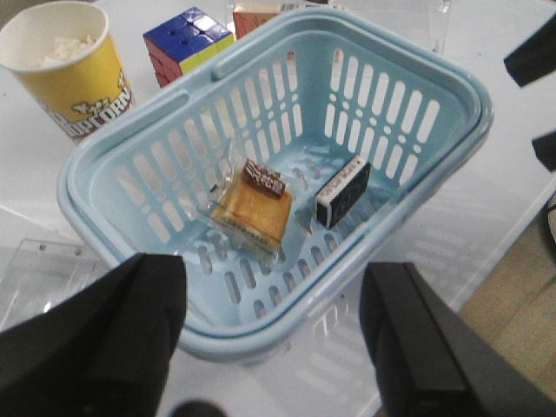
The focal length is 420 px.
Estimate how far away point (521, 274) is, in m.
1.223
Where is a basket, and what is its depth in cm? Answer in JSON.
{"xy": [130, 130], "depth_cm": 36.1}
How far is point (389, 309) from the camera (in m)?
0.091
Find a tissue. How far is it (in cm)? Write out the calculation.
Pixel: (342, 193)
Endpoints: (315, 219), (370, 164)
Size in the image = sqrt((370 - 315)**2 + (219 - 164)**2) = 78 px
Actual size ~ 8.6 cm
Depth = focal length * actual size / size in the image = 420 * 8.6 / 78 = 46.3 cm
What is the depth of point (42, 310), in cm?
46.6
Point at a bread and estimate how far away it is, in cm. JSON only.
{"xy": [254, 207], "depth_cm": 44.3}
